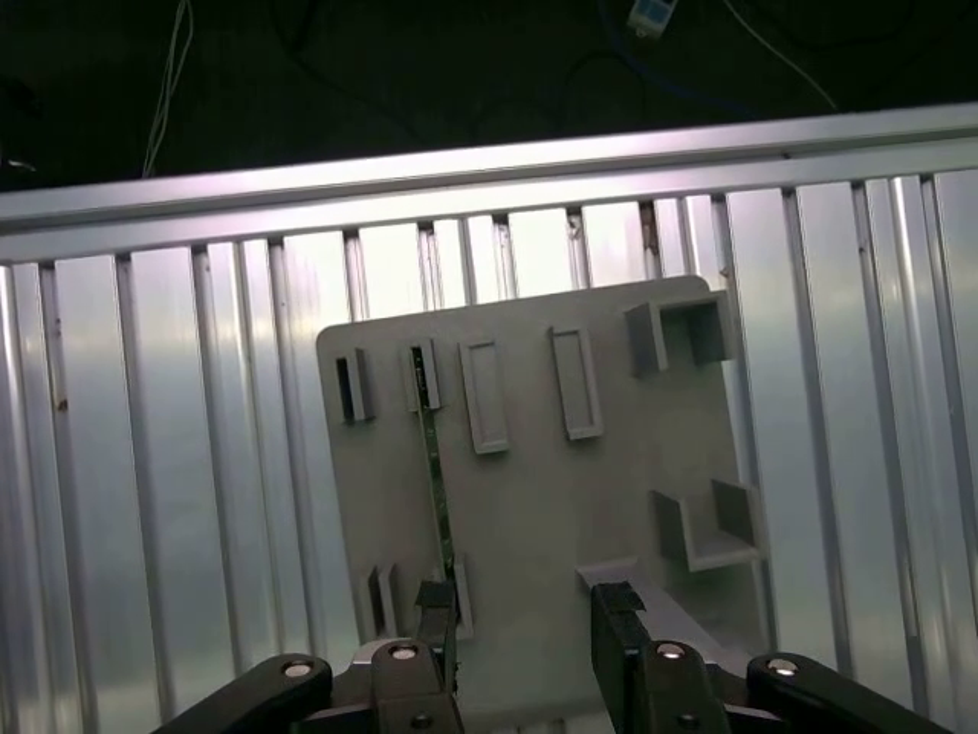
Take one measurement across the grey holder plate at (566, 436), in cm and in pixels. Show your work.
True span ≈ 20.4 cm
Edge pixels: (346, 537), (735, 476)
Span in pixels = √((735 - 346)² + (537 - 476)²) = 394 px
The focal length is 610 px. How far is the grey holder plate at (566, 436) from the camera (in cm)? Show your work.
Depth = focal length × true span / span in pixels = 610 × 20.4 / 394 = 31.6 cm
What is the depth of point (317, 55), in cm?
115.1
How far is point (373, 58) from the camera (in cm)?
115.1
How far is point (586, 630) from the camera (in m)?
0.312
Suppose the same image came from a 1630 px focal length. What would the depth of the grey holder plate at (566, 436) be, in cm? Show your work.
Depth = focal length × true span / span in pixels = 1630 × 20.4 / 394 = 84.4 cm
